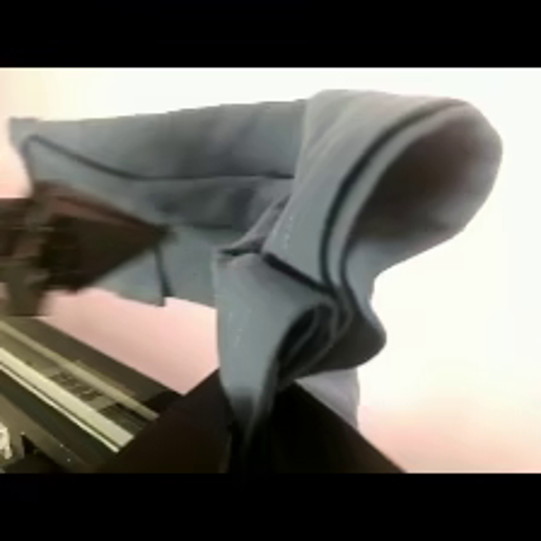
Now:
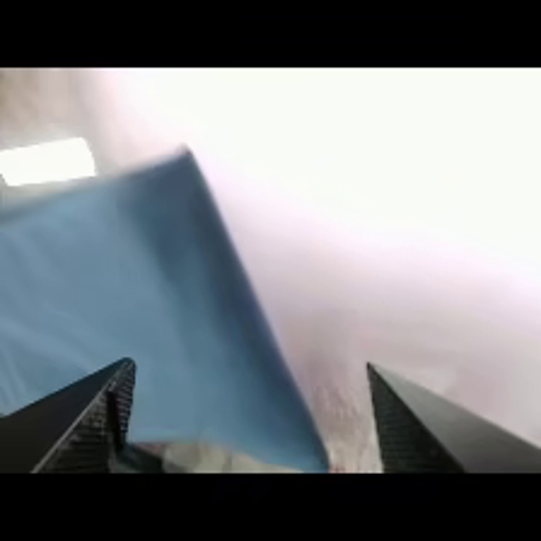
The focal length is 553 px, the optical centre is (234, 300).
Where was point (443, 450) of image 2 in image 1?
on the gripper
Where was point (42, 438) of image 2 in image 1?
on the gripper
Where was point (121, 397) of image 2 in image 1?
on the gripper
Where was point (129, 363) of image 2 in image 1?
on the gripper
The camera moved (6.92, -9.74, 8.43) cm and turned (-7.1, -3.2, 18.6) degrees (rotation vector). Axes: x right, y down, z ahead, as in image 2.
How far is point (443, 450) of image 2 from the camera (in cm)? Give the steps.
Same point in image 1: it moves with the camera, so can't triangulate
Depth ≈ 11.6 cm
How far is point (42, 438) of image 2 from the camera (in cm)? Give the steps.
Same point in image 1: it moves with the camera, so can't triangulate
Depth ≈ 11.2 cm
